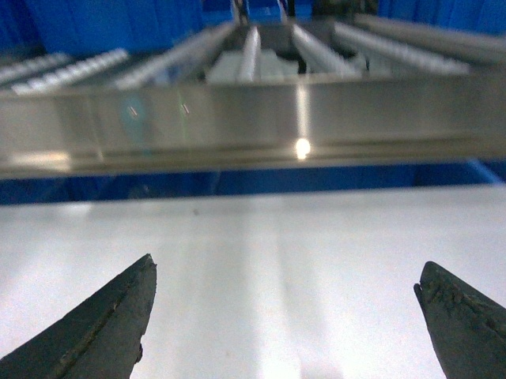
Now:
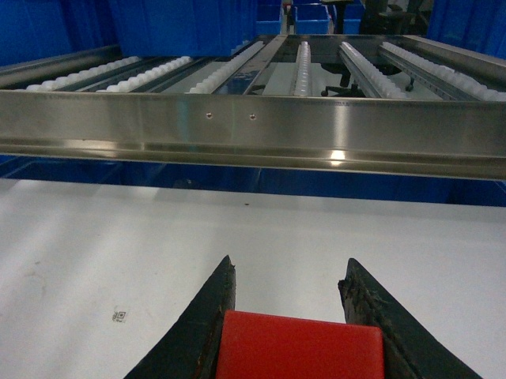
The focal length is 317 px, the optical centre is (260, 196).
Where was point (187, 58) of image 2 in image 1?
[122, 52]
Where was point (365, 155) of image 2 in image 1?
[323, 144]
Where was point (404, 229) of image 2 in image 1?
[373, 222]
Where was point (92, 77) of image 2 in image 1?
[6, 79]
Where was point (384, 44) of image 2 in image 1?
[336, 26]
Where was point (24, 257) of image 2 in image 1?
out of view
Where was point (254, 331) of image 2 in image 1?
moved
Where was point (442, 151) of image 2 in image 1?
[405, 132]
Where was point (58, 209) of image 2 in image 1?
out of view
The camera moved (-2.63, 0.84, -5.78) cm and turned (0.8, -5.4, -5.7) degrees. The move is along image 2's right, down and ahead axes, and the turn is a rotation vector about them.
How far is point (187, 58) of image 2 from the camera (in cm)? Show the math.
Match in image 1: (122, 52)
Lens distortion: small
Corrected for the turn = (122, 52) rotated by (-0.8, 5.4, 5.7) degrees = (171, 51)
Disparity in x = 171 - 187 = -16 px
Pixels from centre = 171 - 260 = -89 px
Depth = (focal length * move right - pixels from centre * move ahead) / disparity = (317 * (-2.63) - (-89) * (-5.78)) / (-16) = (-833.71 - 514.42) / (-16) = -1348.13 / (-16) = 84.3 cm
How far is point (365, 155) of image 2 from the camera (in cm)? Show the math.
Match in image 1: (323, 144)
Lens distortion: small
Corrected for the turn = (323, 144) rotated by (-0.8, 5.4, 5.7) degrees = (359, 155)
Disparity in x = 359 - 365 = -6 px, too small to triangulate
Depth by eye: about 41.5 cm
